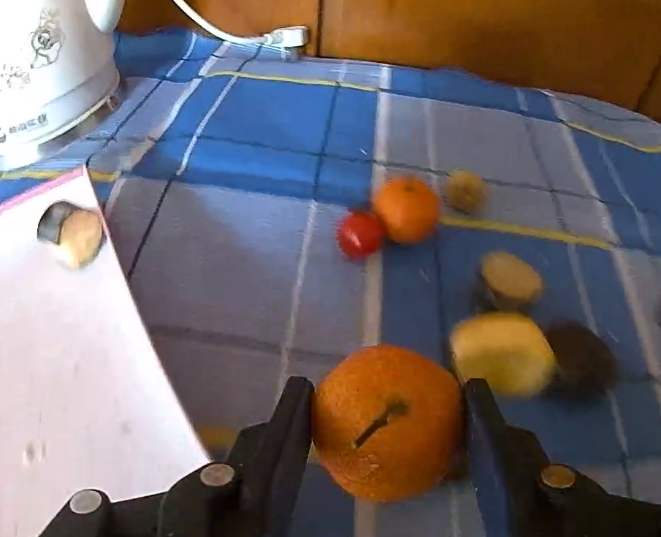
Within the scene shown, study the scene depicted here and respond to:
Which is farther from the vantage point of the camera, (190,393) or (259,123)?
(259,123)

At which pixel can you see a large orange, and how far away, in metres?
[387, 424], 0.094 metres

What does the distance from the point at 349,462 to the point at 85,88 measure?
345 mm

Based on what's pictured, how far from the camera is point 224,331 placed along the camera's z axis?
215 mm

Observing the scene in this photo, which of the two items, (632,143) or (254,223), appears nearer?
(254,223)

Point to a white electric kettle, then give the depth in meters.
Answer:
[31,55], 0.246 meters

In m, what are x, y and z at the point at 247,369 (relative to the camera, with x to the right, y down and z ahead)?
(-0.039, 0.046, 0.203)

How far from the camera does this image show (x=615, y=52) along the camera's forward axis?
1.263 feet

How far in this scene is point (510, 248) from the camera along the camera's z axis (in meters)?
0.27

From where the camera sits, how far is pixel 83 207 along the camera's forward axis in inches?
8.76

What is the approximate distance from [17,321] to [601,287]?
353 mm

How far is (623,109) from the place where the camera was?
16.28 inches

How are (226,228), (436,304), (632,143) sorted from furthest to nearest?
(632,143), (226,228), (436,304)

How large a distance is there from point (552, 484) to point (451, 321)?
167 mm

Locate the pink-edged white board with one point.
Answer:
(9, 420)

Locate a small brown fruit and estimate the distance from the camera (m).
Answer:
[466, 191], 0.274 m

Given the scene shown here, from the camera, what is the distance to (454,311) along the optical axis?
0.23 m

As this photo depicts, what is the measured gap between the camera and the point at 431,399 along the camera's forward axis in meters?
0.10

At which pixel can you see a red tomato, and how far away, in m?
(361, 234), 0.242 m

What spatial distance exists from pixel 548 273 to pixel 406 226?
0.10 metres

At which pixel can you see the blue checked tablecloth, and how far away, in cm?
(608, 172), 33.2 cm

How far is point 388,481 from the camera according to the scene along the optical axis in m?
0.10

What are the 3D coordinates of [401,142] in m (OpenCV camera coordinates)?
(0.053, -0.096, 0.330)
